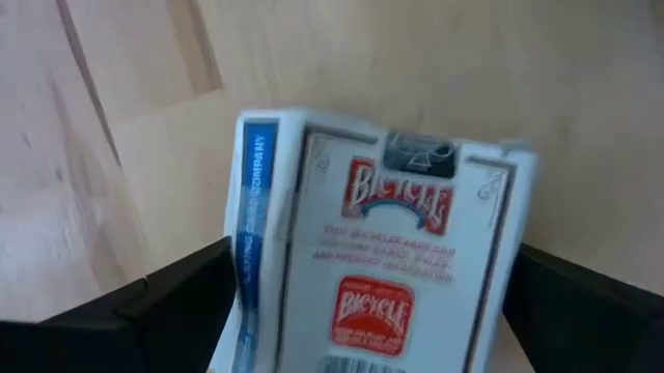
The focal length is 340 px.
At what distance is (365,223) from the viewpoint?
0.089m

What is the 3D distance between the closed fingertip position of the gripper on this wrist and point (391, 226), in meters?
0.023

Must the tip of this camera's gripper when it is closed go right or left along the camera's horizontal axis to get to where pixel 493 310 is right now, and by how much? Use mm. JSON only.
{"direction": "right", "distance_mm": 31}

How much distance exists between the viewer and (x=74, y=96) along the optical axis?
11.5cm

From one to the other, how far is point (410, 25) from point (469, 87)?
27 millimetres

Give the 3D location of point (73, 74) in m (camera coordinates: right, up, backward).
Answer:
(-0.090, 0.040, -0.114)

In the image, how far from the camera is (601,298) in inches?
2.55

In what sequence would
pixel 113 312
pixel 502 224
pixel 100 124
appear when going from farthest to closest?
pixel 100 124, pixel 502 224, pixel 113 312

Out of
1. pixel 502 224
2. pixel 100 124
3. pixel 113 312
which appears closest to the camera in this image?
pixel 113 312

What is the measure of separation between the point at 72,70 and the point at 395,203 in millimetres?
118

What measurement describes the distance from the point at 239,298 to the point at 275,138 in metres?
0.046

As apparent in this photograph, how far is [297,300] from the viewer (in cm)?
9.0

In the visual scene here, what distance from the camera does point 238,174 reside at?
9.3 centimetres

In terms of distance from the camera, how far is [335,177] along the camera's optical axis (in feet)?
0.283

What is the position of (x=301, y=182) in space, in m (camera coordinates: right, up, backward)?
(-0.008, 0.002, -0.085)

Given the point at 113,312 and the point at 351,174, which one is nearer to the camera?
the point at 113,312

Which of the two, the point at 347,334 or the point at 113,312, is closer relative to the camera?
the point at 113,312

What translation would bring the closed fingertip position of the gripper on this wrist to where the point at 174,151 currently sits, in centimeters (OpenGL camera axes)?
(-6.5, 3.2, -0.4)

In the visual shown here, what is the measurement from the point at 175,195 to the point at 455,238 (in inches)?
3.59

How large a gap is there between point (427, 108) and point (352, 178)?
3.9 cm

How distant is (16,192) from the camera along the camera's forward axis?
0.120 metres

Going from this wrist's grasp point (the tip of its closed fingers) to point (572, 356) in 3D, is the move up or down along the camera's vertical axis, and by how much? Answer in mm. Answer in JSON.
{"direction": "down", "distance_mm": 17}

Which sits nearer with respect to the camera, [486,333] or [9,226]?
[486,333]

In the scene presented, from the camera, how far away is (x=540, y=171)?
105 mm

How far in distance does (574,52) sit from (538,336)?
0.083 metres

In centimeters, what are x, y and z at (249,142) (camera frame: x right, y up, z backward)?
(-2.3, 1.3, -8.9)

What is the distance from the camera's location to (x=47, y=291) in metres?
0.122
